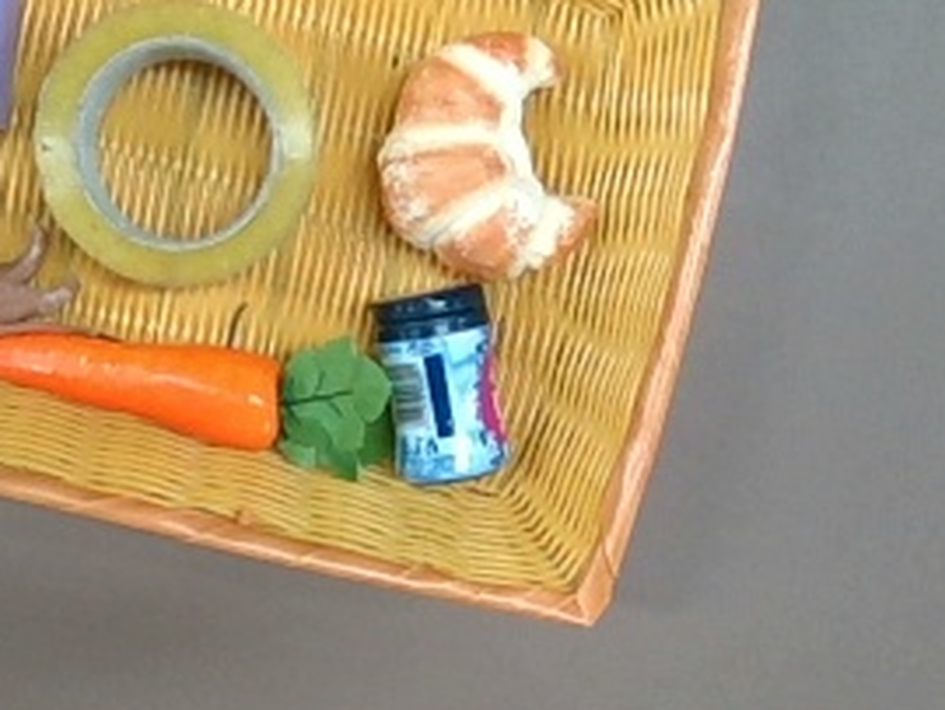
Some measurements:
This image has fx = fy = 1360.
| the can length (centimeters) | 8 |
| the orange carrot z distance from camera (centimeters) | 57 |
| the tape span across (centimeters) | 11 |
